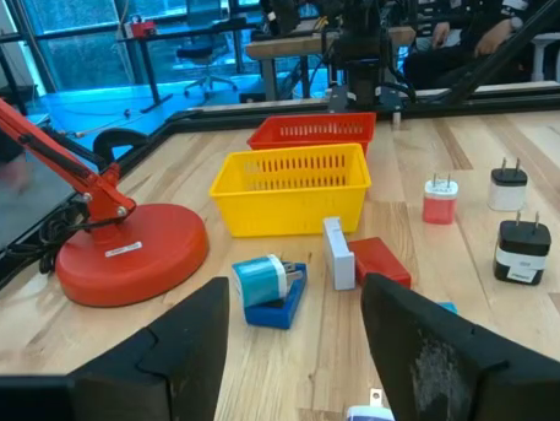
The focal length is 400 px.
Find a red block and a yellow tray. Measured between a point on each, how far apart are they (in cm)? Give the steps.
Red block: at (376, 260), depth ≈ 32.7 cm
Yellow tray: at (292, 201), depth ≈ 37.2 cm
Difference across the image ≈ 8.3 cm
Depth difference = 37.2 − 32.7 = 4.5 cm
Total distance = √(difference across the image² + depth difference²) = √(8.3² + 4.5²) = 9.4 cm
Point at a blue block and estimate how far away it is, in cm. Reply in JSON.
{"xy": [265, 314], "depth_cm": 29.4}
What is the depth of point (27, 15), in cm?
431.1
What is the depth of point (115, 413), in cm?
4.1
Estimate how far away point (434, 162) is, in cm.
51.7
